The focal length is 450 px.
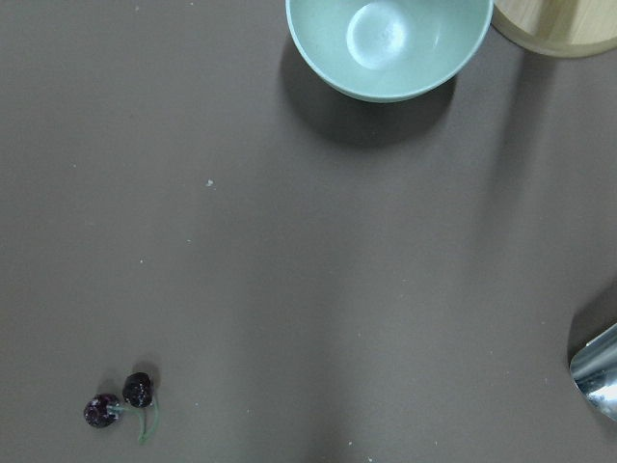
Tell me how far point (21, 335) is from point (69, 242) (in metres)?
0.086

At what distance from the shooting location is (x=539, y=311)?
0.333 meters

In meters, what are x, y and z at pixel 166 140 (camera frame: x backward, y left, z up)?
(-0.361, 0.116, 0.073)

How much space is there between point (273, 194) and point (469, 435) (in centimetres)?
23.6

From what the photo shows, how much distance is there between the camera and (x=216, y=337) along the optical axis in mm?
352

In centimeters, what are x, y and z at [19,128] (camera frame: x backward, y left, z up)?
(-37.2, 24.3, 8.5)

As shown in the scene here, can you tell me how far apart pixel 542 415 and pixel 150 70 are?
1.331 feet

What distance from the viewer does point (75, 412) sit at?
36.0 cm

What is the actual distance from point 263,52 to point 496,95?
184mm

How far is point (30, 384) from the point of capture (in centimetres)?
36.4

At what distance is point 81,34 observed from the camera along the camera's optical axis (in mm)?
371

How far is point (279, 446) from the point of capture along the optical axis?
34.6cm

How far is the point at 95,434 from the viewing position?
358 mm

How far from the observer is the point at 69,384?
0.361 m

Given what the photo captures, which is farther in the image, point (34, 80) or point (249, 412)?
point (34, 80)

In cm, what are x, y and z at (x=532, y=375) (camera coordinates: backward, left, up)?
(-33.2, -16.6, -10.9)

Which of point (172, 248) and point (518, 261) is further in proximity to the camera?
point (172, 248)

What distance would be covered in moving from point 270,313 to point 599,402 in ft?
0.816

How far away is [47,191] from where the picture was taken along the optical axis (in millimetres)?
368

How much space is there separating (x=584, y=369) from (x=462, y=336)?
0.088m

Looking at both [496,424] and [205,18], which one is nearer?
[496,424]
